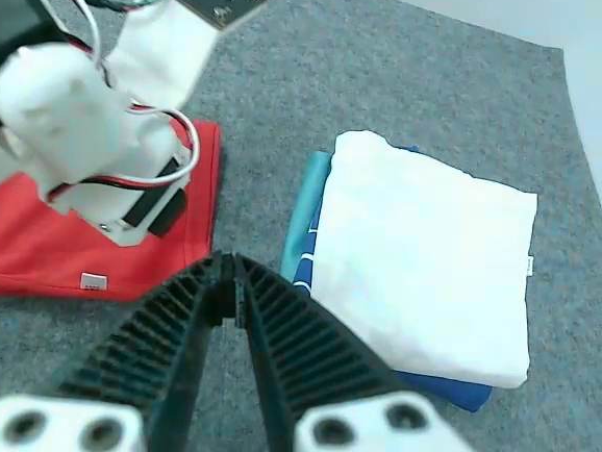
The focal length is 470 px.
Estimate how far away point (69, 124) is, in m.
0.14
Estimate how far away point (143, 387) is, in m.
0.08
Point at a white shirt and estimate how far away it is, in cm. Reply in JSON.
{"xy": [425, 265], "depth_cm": 34.3}
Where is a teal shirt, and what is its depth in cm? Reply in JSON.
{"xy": [301, 218], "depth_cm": 37.0}
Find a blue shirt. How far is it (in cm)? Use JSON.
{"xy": [447, 388], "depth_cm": 31.7}
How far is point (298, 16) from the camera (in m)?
0.48
